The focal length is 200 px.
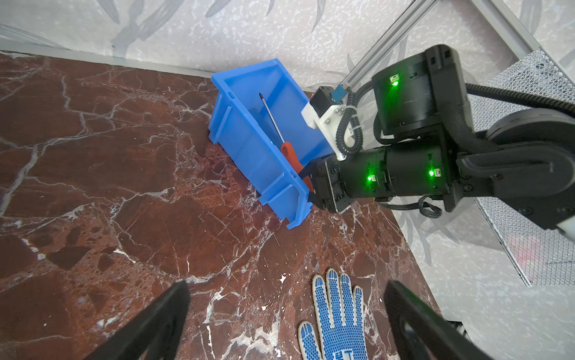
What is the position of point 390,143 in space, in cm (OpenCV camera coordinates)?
(11.7, -3.7, 22.6)

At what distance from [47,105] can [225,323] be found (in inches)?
13.92

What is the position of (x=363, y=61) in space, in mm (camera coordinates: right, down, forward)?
(237, -338, 622)

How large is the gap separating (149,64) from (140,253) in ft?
1.047

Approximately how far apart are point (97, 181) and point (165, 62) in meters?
0.258

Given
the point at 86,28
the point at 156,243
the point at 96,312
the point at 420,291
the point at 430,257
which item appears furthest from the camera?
the point at 430,257

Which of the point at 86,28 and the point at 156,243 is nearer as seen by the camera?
the point at 156,243

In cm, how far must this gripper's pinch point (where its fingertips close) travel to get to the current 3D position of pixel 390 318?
4.9

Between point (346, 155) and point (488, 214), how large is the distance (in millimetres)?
353

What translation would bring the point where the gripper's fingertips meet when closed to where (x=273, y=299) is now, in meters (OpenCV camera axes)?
(-0.019, 0.126, 0.221)

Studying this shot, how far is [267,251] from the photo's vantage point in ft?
1.115

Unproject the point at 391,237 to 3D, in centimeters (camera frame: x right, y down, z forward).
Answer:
(27.7, 14.5, 53.3)

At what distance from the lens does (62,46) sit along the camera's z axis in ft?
1.022

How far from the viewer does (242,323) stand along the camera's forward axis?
11.03 inches

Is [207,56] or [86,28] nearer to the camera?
[86,28]

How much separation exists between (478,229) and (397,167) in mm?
472

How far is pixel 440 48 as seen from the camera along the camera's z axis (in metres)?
0.165

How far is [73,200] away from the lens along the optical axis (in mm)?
239

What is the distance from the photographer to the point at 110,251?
238 millimetres

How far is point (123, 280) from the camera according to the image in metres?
0.235

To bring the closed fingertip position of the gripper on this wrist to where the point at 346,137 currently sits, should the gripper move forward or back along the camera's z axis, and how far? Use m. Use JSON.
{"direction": "forward", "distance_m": 0.156}

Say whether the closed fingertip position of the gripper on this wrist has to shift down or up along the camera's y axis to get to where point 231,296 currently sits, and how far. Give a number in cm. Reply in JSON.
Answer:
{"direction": "down", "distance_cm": 10.5}

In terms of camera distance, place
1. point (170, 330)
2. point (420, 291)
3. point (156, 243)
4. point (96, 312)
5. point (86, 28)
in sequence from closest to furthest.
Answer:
point (170, 330), point (96, 312), point (156, 243), point (86, 28), point (420, 291)

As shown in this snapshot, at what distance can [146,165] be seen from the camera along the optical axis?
0.295 meters

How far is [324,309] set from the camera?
346 millimetres

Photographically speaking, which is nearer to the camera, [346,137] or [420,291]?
[346,137]

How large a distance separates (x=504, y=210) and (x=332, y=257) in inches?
12.74
